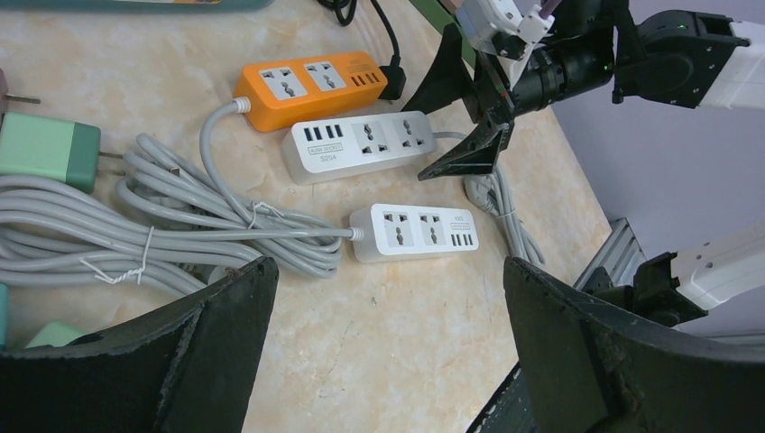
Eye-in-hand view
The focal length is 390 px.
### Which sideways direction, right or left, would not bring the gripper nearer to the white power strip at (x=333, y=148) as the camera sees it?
right

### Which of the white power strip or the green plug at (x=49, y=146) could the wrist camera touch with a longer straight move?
the white power strip

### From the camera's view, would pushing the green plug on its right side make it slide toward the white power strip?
no

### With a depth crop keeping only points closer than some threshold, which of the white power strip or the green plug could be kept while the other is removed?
the green plug

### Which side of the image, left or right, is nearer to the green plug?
left

